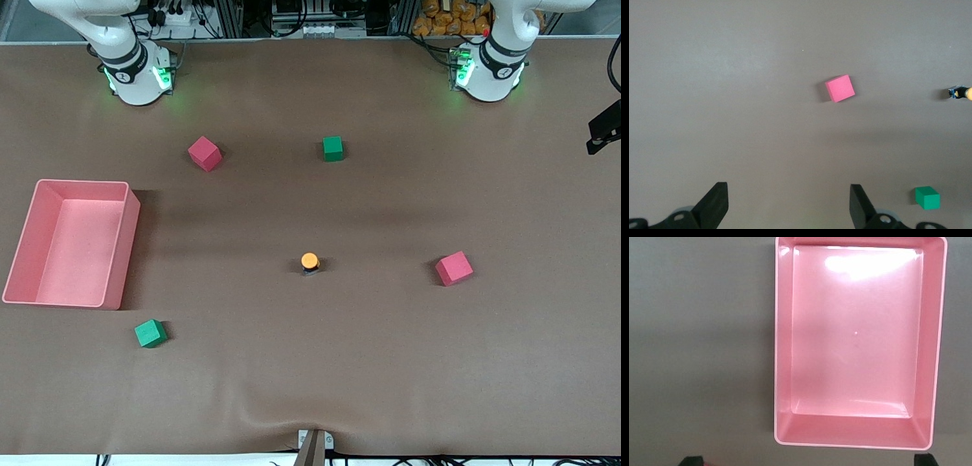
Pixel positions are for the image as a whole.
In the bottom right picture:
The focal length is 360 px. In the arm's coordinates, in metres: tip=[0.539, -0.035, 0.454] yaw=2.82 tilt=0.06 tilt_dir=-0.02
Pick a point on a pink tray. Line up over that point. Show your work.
Pink tray: pixel (857, 430)
Going straight down, the gripper lands at: (840, 329)
Error right in the image ≈ 0.029 m
Error up in the image ≈ -0.166 m
Image right, in the arm's axes = (cos(yaw), sin(yaw)) = (cos(2.82), sin(2.82)) = (-0.949, 0.316)
Image up, in the arm's axes = (-sin(yaw), cos(yaw)) = (-0.316, -0.949)
Move = error right × image right + error up × image up = 0.029 × (-0.949, 0.316) + (-0.166) × (-0.316, -0.949) = (0.025, 0.167) m
Target = tip + move = (0.539, -0.035) + (0.025, 0.167) = (0.564, 0.132) m
Length of the move = √(0.025² + 0.167²) = 0.169 m
Lined up before the move (within 0.02 m)? 0.169 ≥ 0.02, so no
